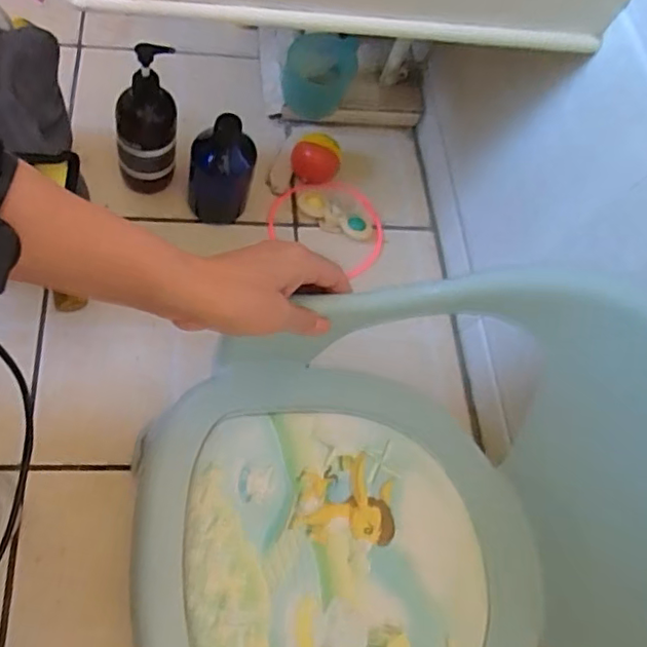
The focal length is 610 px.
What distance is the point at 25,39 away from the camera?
1.617 ft

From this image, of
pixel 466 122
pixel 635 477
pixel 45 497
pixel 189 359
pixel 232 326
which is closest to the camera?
pixel 232 326

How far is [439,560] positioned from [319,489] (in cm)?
10.0

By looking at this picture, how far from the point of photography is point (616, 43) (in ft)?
1.840

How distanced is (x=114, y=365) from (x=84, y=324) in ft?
0.199

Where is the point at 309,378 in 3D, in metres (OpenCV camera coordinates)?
(-0.017, 0.043, 0.513)

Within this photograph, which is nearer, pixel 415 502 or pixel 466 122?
pixel 415 502

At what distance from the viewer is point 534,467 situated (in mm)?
495

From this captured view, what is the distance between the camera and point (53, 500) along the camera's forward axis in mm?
610

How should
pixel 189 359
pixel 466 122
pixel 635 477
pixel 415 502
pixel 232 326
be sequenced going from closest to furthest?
pixel 232 326 < pixel 635 477 < pixel 415 502 < pixel 189 359 < pixel 466 122

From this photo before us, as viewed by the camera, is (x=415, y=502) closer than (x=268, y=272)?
No

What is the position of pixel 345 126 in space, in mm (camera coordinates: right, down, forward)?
(26, -307, 939)

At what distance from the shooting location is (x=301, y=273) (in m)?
0.396

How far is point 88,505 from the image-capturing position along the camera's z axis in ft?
2.033

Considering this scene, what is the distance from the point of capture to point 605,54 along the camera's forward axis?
57.8 centimetres

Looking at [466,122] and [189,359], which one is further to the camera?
[466,122]

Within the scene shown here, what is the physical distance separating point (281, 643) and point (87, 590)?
0.259m

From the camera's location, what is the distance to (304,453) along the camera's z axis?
19.09 inches

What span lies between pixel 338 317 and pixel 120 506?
0.352 meters

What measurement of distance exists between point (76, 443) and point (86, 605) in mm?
156

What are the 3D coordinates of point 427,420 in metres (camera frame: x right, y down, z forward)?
(0.078, 0.076, 0.525)

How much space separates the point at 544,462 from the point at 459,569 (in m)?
0.101

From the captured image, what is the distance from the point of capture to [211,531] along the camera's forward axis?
1.479 ft
